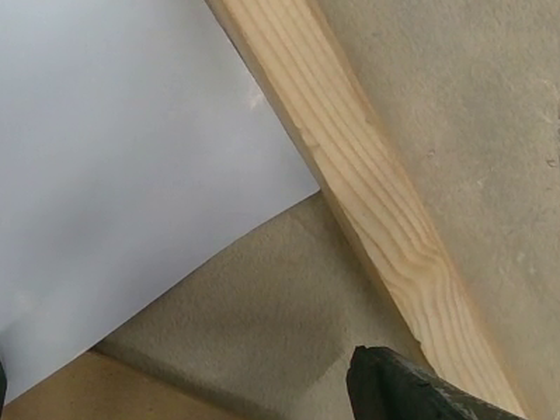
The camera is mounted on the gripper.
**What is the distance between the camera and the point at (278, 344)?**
159 millimetres, roughly.

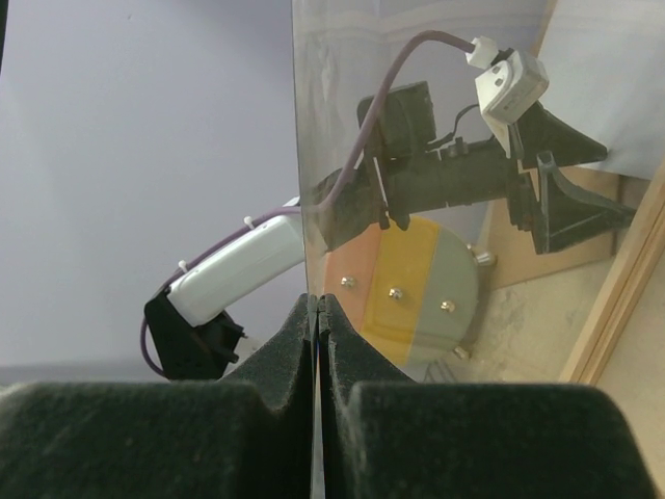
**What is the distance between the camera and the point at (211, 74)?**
789 millimetres, roughly.

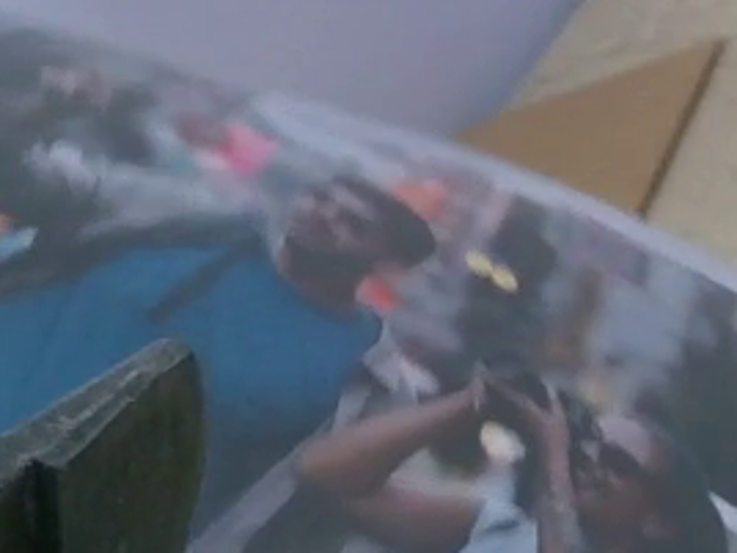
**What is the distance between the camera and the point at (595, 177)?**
750 millimetres, roughly.

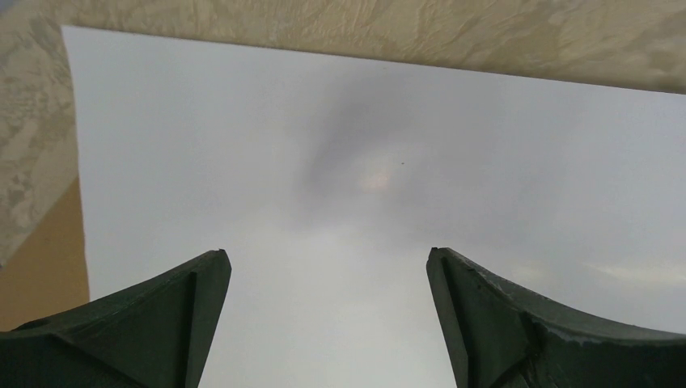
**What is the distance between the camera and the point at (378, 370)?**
248 millimetres, roughly.

